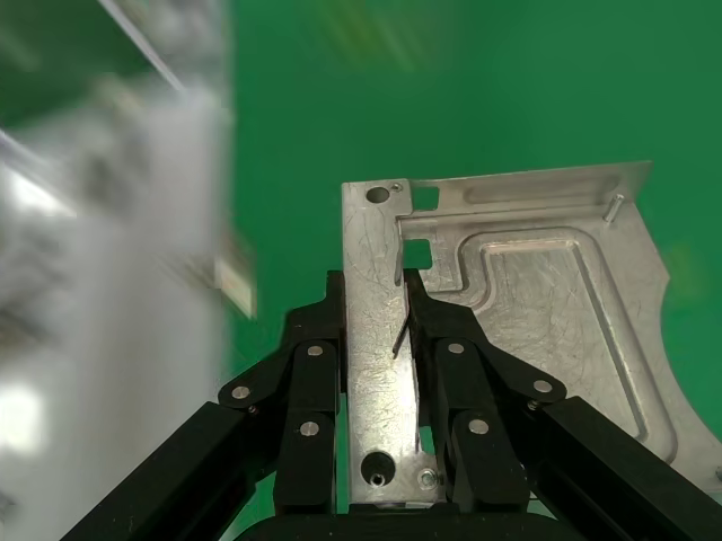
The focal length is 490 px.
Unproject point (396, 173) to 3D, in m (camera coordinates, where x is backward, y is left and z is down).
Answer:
(-0.367, -0.026, -0.072)

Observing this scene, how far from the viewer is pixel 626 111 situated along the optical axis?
0.344 metres

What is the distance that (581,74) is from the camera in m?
0.361

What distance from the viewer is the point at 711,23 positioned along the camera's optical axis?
35.1 cm

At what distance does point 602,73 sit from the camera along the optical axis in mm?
357

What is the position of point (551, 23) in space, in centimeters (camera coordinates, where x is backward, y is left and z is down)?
(-38.1, -14.4, -18.9)

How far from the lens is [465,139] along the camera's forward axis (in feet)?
1.194

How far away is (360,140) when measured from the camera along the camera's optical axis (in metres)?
0.385

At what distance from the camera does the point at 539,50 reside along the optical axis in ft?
1.232

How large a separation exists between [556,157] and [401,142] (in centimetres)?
11.1

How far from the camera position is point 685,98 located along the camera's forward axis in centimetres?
33.8

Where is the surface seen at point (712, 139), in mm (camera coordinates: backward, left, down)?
(-325, -226, -85)

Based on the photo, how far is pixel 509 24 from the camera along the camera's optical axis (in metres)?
0.389
